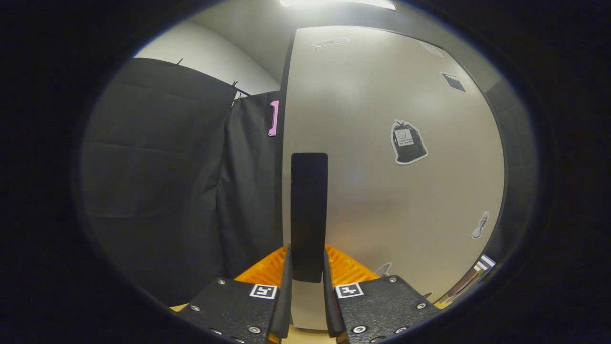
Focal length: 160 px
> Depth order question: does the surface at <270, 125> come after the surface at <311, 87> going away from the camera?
yes
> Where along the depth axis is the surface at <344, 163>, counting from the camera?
about 14.8 centimetres
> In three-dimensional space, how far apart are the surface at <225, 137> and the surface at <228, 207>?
about 57.1 centimetres
